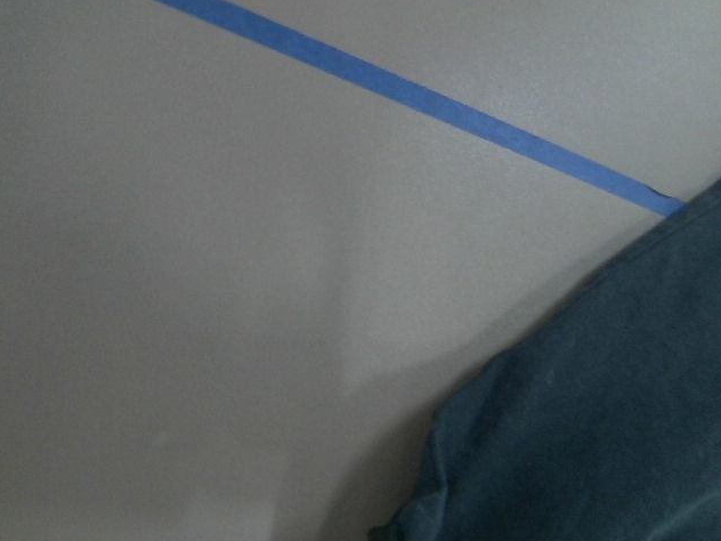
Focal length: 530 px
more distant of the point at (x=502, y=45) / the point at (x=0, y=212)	the point at (x=502, y=45)
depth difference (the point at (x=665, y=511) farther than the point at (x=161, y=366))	4cm
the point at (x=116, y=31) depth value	17cm
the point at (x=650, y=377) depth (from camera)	21cm
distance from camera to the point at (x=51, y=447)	15cm
